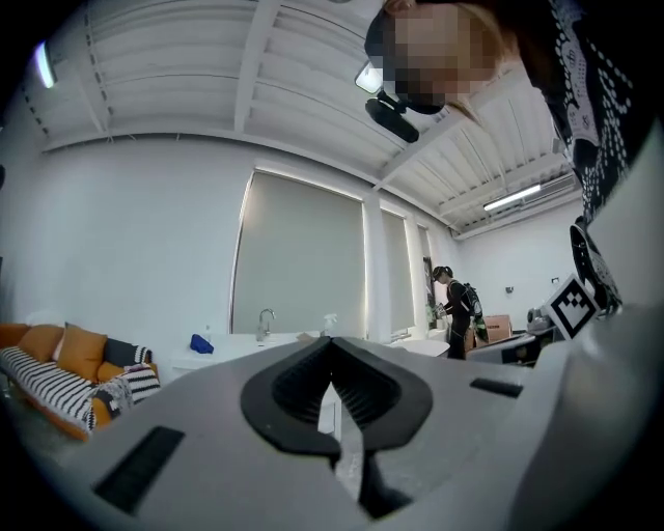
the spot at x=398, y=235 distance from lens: 2.63 m
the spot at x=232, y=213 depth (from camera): 1.26 m
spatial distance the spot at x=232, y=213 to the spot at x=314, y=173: 1.11 m
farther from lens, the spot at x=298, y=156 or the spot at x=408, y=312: the spot at x=408, y=312
